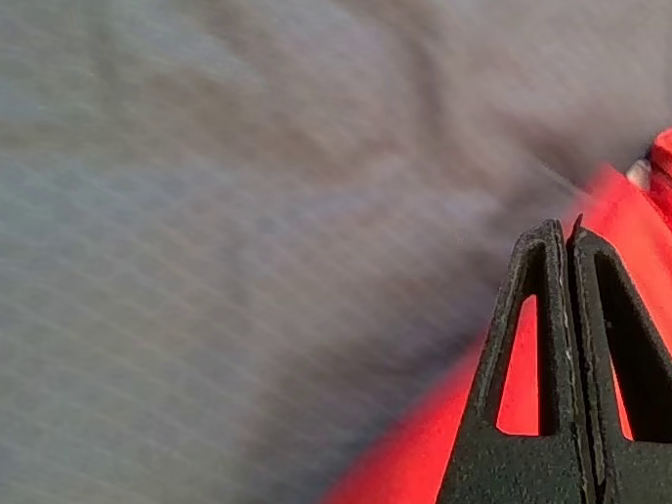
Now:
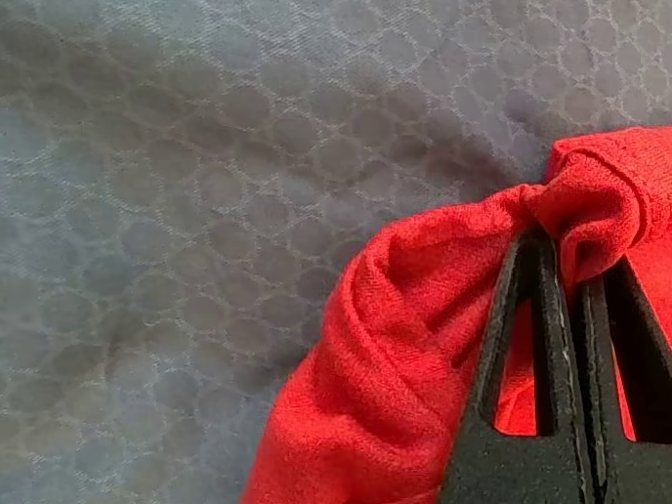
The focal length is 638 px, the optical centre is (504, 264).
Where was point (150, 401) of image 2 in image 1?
[396, 169]
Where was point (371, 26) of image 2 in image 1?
[510, 25]
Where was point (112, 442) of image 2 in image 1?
[378, 183]
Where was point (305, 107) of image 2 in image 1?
[480, 53]
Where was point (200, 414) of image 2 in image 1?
[413, 181]
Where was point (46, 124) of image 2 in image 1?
[390, 33]
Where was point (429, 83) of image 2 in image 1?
[527, 56]
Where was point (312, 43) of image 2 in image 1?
[488, 26]
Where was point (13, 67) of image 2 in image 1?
[386, 7]
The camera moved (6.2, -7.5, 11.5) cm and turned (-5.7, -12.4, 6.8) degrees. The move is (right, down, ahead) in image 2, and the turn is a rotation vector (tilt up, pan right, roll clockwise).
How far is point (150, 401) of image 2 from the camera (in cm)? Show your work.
Match in image 1: (396, 169)
Lens distortion: small
Without the rotation = (396, 169) rotated by (5.7, 12.4, -6.8) degrees = (520, 110)
Shift in x = 520 - 150 = 370 px
Pixels from centre = 520 - 504 = 16 px
Depth = (focal length * move right - pixels from centre * move ahead) / shift = (638 * 6.2 - 16 * 11.5) / 370 = (3955.6 - 184) / 370 = 3771.6 / 370 = 10.2 cm
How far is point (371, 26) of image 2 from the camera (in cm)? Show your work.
Match in image 1: (510, 25)
Lens distortion: small
Without the rotation = (510, 25) rotated by (5.7, 12.4, -6.8) degrees = (619, -64)
Shift in x = 619 - 371 = 248 px
Pixels from centre = 619 - 504 = 115 px
Depth = (focal length * move right - pixels from centre * move ahead) / shift = (638 * 6.2 - 115 * 11.5) / 248 = (3955.6 - 1322.5) / 248 = 2633.1 / 248 = 10.6 cm
